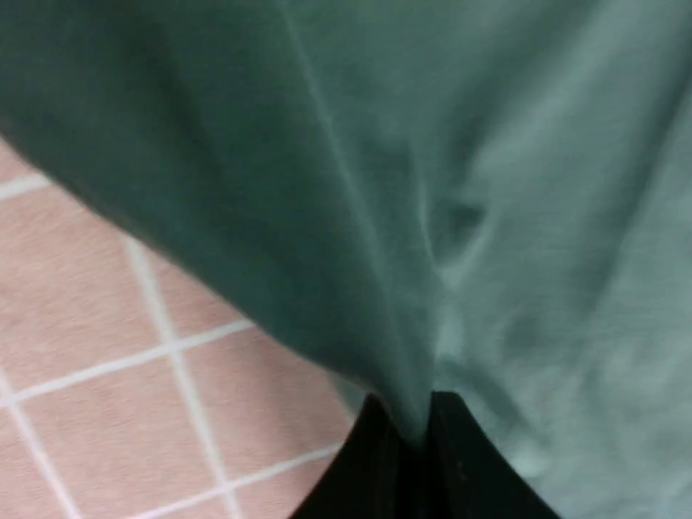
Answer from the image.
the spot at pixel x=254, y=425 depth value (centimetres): 18.9
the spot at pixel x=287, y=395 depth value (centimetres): 18.7
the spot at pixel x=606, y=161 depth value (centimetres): 13.2
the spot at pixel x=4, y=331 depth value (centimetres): 16.6
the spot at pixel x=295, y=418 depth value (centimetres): 19.0
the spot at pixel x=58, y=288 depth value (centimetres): 16.4
